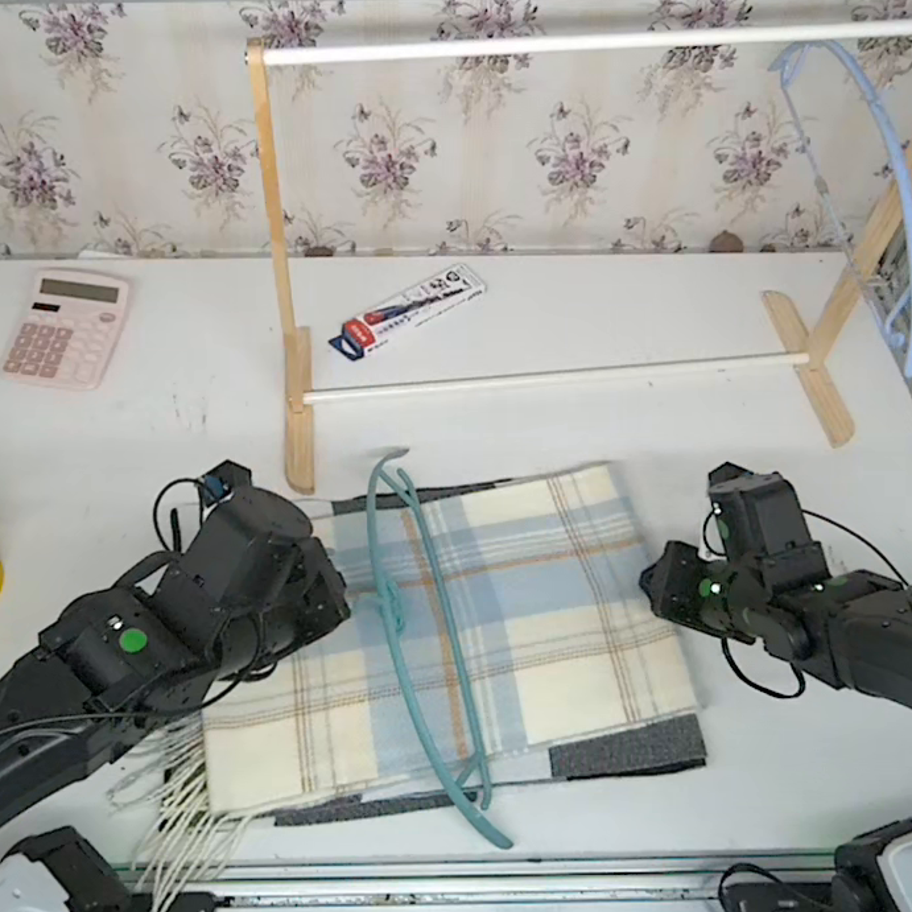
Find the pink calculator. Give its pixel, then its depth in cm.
(65, 330), 113.1 cm
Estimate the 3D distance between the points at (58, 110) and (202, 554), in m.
0.717
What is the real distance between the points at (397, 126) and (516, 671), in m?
0.629
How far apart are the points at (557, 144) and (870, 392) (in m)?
0.459
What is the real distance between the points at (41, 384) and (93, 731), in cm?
66.0
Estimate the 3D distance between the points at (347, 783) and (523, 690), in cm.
17.1
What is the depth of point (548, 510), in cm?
96.7
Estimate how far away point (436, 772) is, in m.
0.775
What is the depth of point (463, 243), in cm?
126.1
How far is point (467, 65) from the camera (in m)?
1.090
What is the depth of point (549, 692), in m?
0.849
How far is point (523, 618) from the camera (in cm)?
89.9
